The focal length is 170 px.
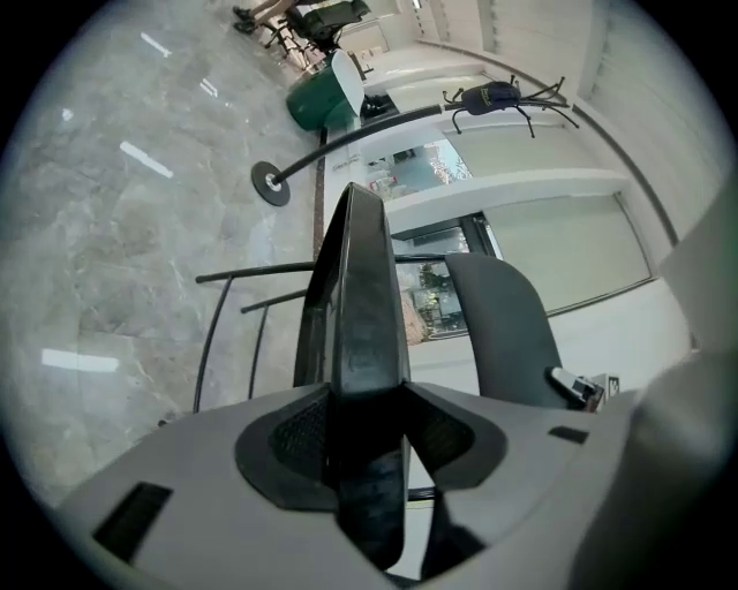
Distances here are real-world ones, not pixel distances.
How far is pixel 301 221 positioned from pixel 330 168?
0.666m

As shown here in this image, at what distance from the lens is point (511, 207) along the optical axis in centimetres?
89.1

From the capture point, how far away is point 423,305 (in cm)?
115.5

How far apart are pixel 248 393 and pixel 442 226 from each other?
4.794 feet

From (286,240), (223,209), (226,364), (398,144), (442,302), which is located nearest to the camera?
(226,364)

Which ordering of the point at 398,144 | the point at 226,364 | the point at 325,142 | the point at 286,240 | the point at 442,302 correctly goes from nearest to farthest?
the point at 226,364
the point at 286,240
the point at 442,302
the point at 398,144
the point at 325,142

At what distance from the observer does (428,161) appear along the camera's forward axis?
133.6 cm

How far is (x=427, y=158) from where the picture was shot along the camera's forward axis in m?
1.346

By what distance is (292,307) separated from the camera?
88.1 cm

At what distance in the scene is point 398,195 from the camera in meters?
1.275

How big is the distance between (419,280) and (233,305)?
3.594ft

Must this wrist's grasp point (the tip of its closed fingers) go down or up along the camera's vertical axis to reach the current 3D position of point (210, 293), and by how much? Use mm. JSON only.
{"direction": "up", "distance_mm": 61}

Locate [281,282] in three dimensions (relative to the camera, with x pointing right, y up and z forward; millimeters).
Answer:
(-466, 64, 843)

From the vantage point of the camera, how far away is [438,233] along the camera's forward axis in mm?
1233

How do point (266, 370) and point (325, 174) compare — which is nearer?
point (266, 370)

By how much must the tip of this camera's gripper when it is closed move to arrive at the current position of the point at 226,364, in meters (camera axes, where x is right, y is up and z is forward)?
(-0.530, -0.198, 0.384)

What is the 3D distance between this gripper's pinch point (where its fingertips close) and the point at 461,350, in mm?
742

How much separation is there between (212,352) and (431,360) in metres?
0.879

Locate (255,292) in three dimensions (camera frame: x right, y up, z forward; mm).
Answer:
(-510, 14, 681)

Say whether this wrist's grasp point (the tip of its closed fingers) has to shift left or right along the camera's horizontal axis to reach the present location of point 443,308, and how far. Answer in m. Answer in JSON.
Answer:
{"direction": "right", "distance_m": 0.468}

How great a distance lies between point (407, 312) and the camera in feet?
2.992

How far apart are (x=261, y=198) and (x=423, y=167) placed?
137.7cm

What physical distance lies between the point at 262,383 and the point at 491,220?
1.521 meters

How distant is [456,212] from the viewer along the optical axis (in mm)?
1002

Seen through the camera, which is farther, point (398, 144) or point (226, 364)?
point (398, 144)

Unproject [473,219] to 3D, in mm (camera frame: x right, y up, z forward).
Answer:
(703, 525, 1046)

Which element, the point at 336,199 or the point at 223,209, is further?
the point at 336,199
